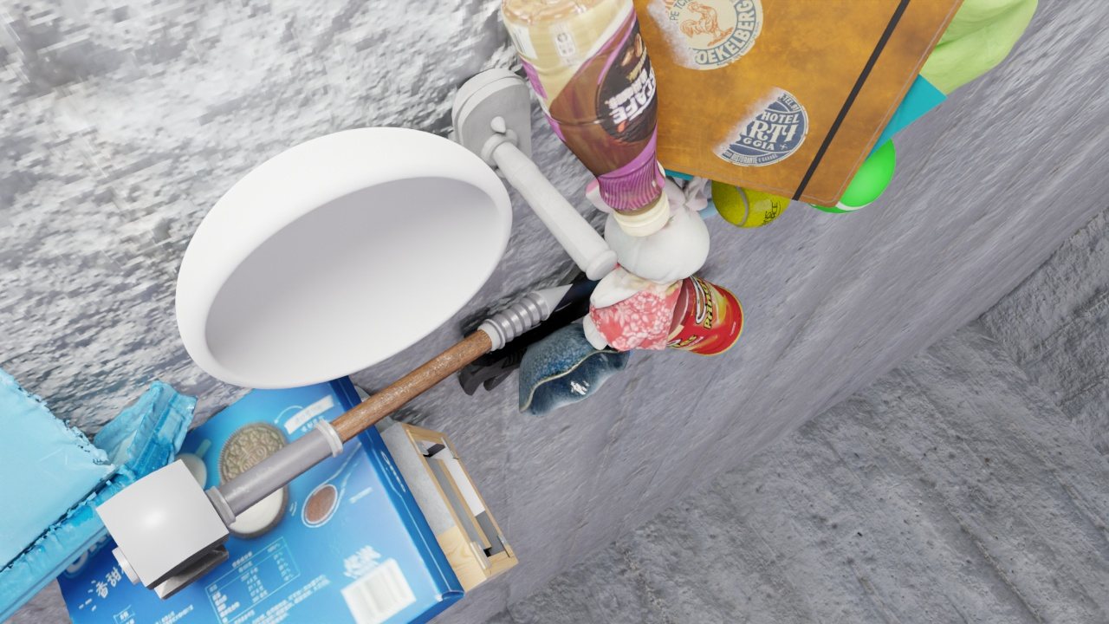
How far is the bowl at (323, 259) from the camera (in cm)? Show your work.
Opposite edges: (180, 338), (498, 177)
Physical size parallel to the image plane ≈ 18.7 cm
Size in the image = √((498 − 180)² + (338 − 177)²) = 356 px
Focal length ≈ 800 px
Depth = focal length × physical size ÷ size in the image = 800 × 18.7 ÷ 356 = 42.0 cm
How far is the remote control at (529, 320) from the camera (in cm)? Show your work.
Opposite edges: (468, 364), (592, 280)
Physical size parallel to the image plane ≈ 12.6 cm
Size in the image = √((592 − 468)² + (364 − 280)²) = 150 px
Depth = focal length × physical size ÷ size in the image = 800 × 12.6 ÷ 150 = 67.2 cm
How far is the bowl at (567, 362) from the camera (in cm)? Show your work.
Opposite edges: (525, 413), (630, 351)
Physical size parallel to the image plane ≈ 11.0 cm
Size in the image = √((630 − 525)² + (413 − 351)²) = 122 px
Depth = focal length × physical size ÷ size in the image = 800 × 11.0 ÷ 122 = 72.1 cm
